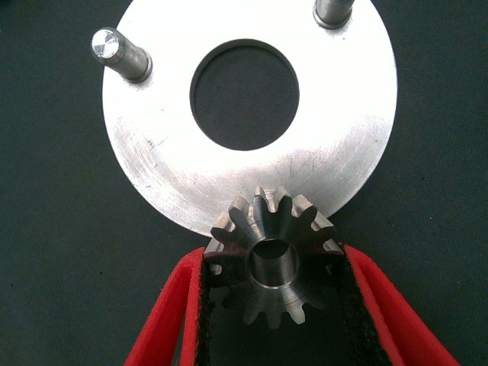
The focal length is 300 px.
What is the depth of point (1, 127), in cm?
14.8
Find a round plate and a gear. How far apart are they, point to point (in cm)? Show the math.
Round plate: pixel (325, 155), depth ≈ 13.1 cm
Gear: pixel (282, 235), depth ≈ 8.7 cm
Gap across the image ≈ 3.8 cm
Depth gap = 13.1 − 8.7 = 4.4 cm
Distance = √(gap across the image² + depth gap²) = √(3.8² + 4.4²) = 5.8 cm
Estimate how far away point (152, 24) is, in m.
0.13
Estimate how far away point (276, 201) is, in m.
0.09
